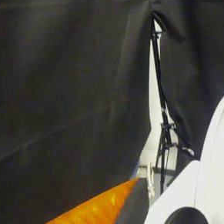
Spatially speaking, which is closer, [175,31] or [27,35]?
[27,35]

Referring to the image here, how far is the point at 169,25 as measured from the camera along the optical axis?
1.089 m

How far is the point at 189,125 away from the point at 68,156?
0.735m

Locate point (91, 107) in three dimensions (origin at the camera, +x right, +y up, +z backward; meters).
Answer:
(-0.085, 0.020, -1.045)

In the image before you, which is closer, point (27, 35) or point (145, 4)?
point (27, 35)

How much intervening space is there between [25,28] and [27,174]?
0.551 m

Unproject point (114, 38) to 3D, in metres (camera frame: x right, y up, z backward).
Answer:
(-0.001, 0.352, -1.025)

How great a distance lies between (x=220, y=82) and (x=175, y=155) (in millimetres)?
856

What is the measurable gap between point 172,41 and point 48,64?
64.1cm

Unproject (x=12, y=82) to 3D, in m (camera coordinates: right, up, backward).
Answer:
(-0.319, 0.087, -0.729)

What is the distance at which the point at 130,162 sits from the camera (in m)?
1.389

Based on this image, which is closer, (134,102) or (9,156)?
(9,156)

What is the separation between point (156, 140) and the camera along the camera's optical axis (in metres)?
1.685

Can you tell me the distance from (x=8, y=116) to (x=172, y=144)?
1184 mm

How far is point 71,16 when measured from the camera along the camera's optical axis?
2.713ft

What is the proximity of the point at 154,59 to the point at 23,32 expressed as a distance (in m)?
0.764

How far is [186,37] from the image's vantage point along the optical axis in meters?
1.084

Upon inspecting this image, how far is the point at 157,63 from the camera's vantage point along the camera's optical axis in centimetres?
126.7

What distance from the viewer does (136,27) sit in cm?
107.7

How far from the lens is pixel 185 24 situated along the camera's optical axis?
3.436 feet

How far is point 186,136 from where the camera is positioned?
1441mm
